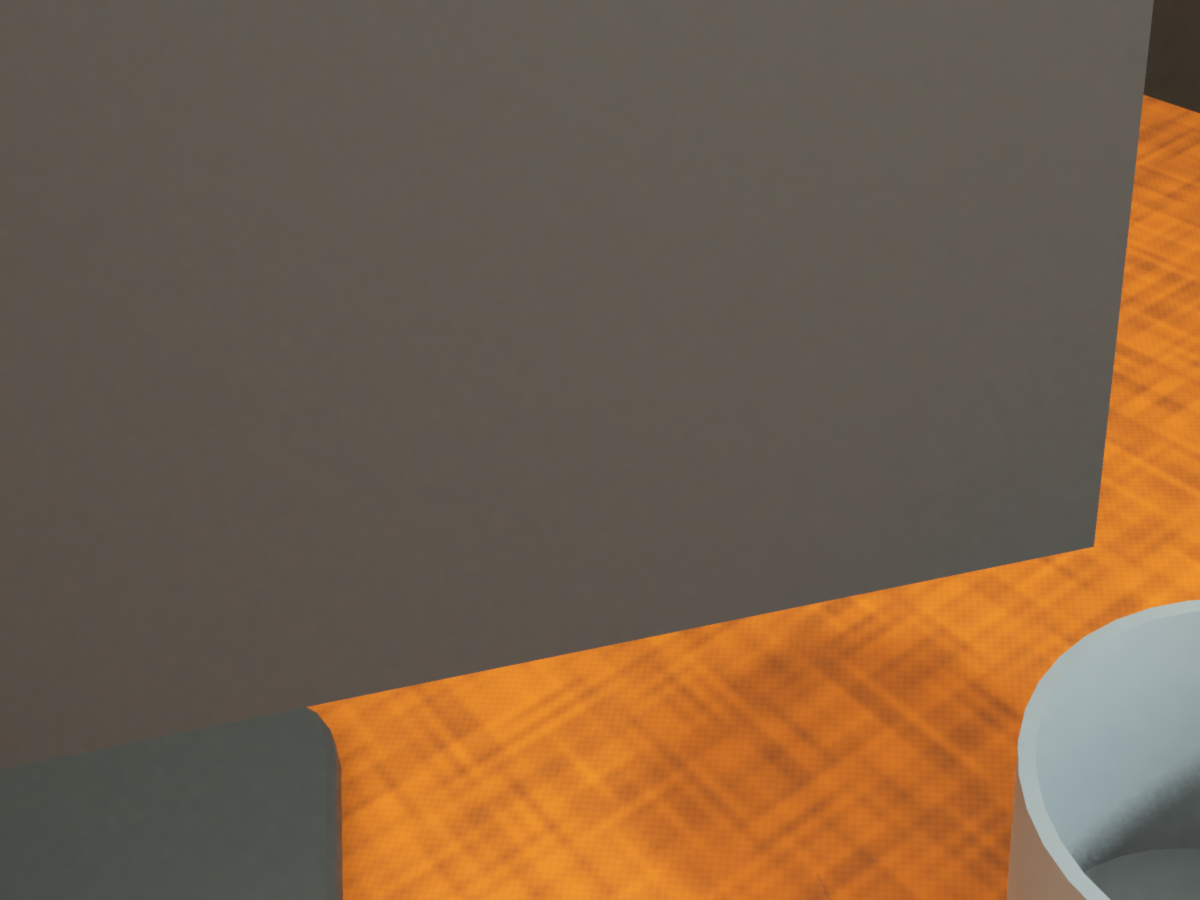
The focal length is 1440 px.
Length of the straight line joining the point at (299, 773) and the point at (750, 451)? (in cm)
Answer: 17.3 centimeters
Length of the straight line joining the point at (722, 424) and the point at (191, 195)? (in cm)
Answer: 9.3 centimeters
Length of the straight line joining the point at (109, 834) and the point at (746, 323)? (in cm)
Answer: 22.1 centimeters
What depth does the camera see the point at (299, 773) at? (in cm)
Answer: 36.2 centimeters
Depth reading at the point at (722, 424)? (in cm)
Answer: 24.3 centimeters
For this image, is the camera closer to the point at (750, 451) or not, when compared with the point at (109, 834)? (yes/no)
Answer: Yes
